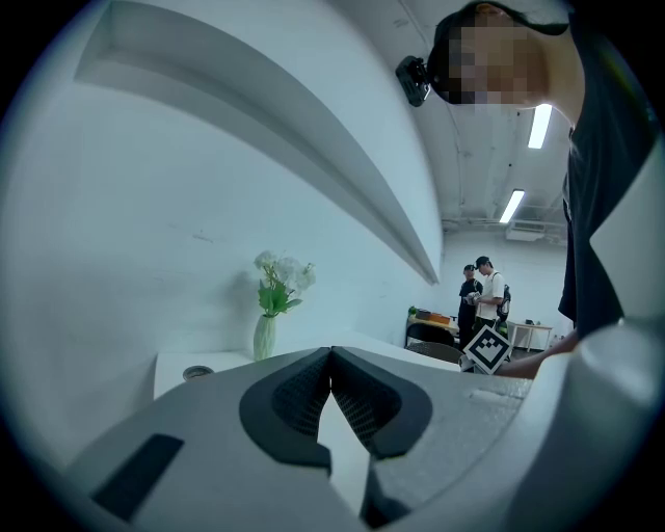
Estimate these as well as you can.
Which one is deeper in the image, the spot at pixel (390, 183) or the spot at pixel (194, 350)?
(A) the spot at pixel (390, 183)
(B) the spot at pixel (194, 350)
A
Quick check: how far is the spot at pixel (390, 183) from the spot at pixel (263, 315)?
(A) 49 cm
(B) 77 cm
B
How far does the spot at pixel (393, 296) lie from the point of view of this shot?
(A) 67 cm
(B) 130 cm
B
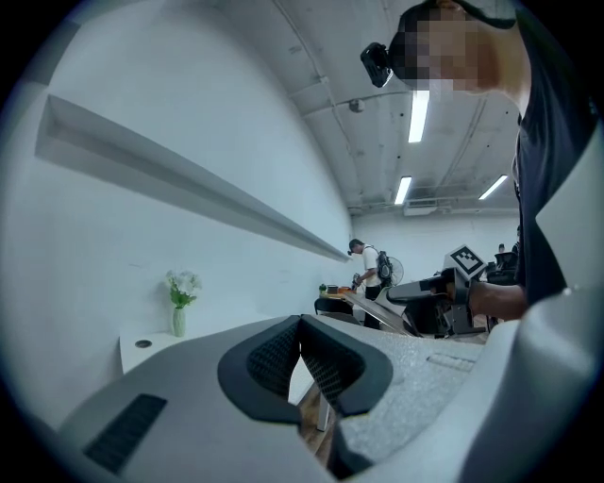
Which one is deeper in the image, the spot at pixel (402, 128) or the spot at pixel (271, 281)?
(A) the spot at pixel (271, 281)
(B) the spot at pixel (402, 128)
B
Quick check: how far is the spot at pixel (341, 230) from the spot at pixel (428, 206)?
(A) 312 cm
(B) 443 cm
A
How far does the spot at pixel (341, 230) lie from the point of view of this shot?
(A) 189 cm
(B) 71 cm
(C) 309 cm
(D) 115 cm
C
